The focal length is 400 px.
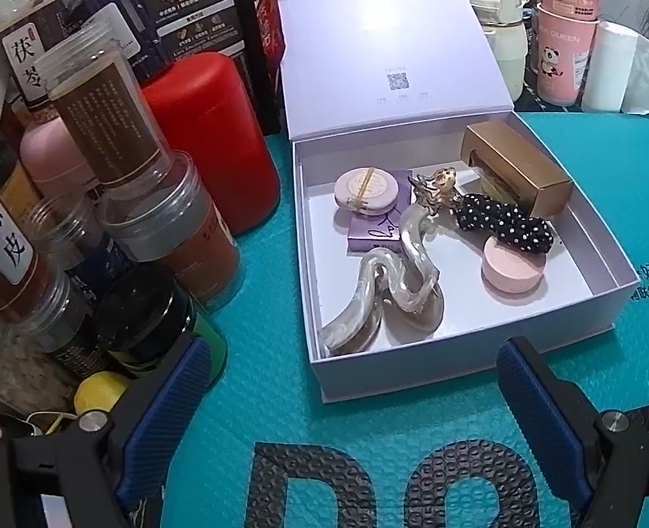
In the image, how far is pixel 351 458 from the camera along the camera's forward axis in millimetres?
232

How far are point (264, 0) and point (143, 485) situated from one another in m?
0.471

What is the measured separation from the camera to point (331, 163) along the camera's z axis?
0.378 m

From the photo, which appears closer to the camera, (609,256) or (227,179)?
(609,256)

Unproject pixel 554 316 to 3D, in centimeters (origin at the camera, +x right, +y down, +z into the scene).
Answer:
(13.9, 3.5, 21.4)

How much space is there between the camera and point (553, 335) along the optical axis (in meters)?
0.233

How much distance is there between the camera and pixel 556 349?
0.248 m

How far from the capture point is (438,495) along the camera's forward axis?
207 mm

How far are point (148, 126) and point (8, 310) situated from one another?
15.4 cm

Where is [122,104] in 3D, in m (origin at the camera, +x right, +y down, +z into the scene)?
(-0.130, -0.097, 0.217)

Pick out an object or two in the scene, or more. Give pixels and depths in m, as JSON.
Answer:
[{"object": "black dotted hair clip", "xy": [507, 223], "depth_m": 0.279}, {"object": "open lilac gift box", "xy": [471, 347], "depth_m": 0.226}, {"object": "pink round compact", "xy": [513, 272], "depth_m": 0.270}, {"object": "red canister", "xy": [212, 138], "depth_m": 0.297}, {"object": "lilac round compact", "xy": [366, 190], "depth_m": 0.339}, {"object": "gold carton", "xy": [516, 169], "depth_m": 0.279}]

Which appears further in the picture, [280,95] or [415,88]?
[280,95]

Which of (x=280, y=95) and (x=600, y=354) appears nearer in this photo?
(x=600, y=354)

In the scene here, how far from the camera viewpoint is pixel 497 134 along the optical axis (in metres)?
0.314

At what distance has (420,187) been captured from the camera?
13.12 inches

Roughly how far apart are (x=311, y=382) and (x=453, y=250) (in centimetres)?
15.6

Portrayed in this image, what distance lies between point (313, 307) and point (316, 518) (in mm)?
140

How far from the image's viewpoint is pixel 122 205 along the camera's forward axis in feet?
0.832
